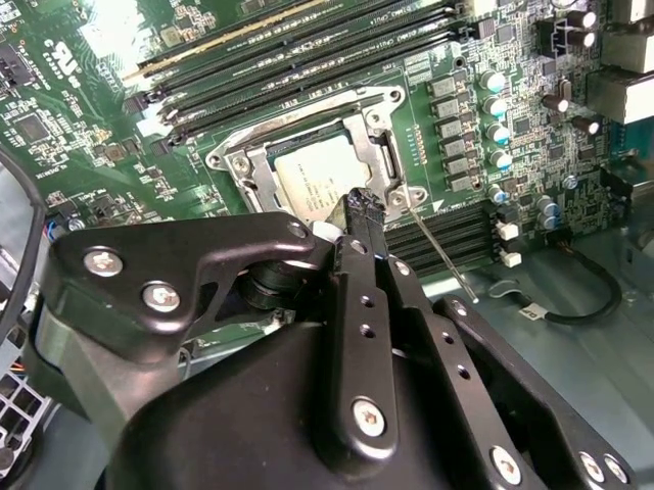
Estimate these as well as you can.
| greater camera distance (the thin metal locking lever located at 438,246, the spot at pixel 99,360) | the thin metal locking lever located at 438,246 |
| depth of the cover located at 367,151 | 0.20 metres |
| viewer distance to the spot at pixel 184,213 | 0.22 metres |
| real distance the spot at pixel 152,254 to the thin metal locking lever located at 438,246 | 0.17 metres |
| range to the spot at pixel 44,347 | 0.07 metres |
| range the spot at pixel 184,213 to the cover located at 367,151 | 0.10 metres |
